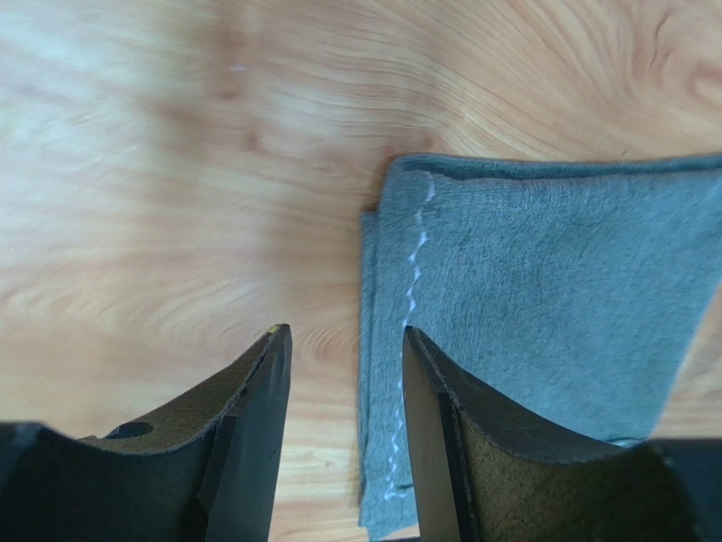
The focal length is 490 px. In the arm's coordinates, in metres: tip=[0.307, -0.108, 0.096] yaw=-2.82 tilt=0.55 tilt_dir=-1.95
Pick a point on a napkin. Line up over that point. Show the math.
Napkin: at (562, 282)
Spot straight below the gripper: (280, 240)
Error right in the image ≈ 0.171 m
Error up in the image ≈ -0.051 m
Image right, in the arm's axes = (cos(yaw), sin(yaw)) = (cos(-2.82), sin(-2.82)) = (-0.949, -0.316)
Image up, in the arm's axes = (-sin(yaw), cos(yaw)) = (0.316, -0.949)
Move = error right × image right + error up × image up = 0.171 × (-0.949, -0.316) + (-0.051) × (0.316, -0.949) = (-0.178, -0.006) m
Goal = tip + move = (0.307, -0.108) + (-0.178, -0.006) = (0.129, -0.114) m
Distance to move = √((-0.178)² + (-0.006)²) = 0.178 m
Lined up before moving (within 0.02 m)? 0.178 ≥ 0.02, so no
